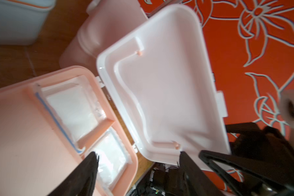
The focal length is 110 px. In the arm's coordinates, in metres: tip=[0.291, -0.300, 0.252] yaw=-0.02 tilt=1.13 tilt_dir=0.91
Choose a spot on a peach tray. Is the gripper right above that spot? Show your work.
Peach tray: at (14, 127)
Where the gripper would land: (80, 149)
Gap right in the picture ≈ -0.071 m
Gap up in the picture ≈ 0.026 m
Picture right, in the arm's axes = (cos(yaw), sin(yaw)) = (cos(-0.02), sin(-0.02)) = (1.000, -0.020)
Picture up, in the arm's axes = (-sin(yaw), cos(yaw)) = (0.020, 1.000)
Move = gap right * picture right + gap up * picture up = -0.071 * (1.000, -0.020) + 0.026 * (0.020, 1.000) = (-0.070, 0.027) m
Goal = tip + move = (0.291, -0.300) + (-0.070, 0.027) = (0.221, -0.273) m
Distance to move = sqrt((-0.070)^2 + 0.027^2) = 0.075 m
Lined up (within 0.02 m)? 0.075 >= 0.02, so no
